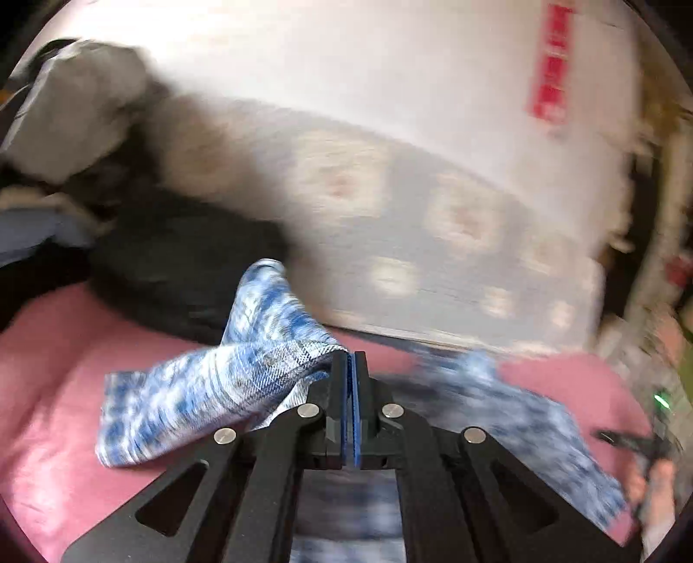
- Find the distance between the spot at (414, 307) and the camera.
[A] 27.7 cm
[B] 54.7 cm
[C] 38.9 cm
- B
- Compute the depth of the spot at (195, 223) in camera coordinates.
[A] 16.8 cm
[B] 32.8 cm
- B
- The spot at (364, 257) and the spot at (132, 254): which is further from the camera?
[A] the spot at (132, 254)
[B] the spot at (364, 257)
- B
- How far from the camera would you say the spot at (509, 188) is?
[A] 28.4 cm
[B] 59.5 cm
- B
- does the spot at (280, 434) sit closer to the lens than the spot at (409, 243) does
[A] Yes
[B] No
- A
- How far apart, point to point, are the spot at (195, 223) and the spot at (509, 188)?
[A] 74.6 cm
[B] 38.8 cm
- A
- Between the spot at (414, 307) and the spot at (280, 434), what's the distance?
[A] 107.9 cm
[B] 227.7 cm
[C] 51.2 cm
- C
